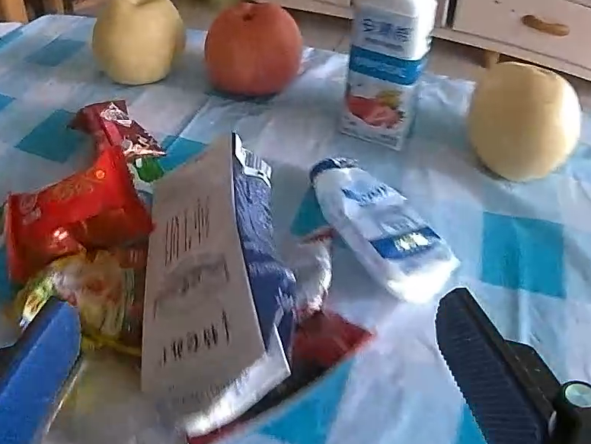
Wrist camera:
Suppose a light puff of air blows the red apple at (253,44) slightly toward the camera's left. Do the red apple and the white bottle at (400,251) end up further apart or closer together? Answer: further apart
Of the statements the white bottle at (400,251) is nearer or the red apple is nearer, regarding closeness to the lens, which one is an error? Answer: the red apple is nearer
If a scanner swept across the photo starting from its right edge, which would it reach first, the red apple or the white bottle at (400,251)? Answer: the white bottle
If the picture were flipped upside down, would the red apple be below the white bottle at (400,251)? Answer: yes
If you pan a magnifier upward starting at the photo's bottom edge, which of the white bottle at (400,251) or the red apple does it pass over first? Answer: the white bottle
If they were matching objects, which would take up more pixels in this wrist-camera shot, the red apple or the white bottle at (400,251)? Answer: the white bottle
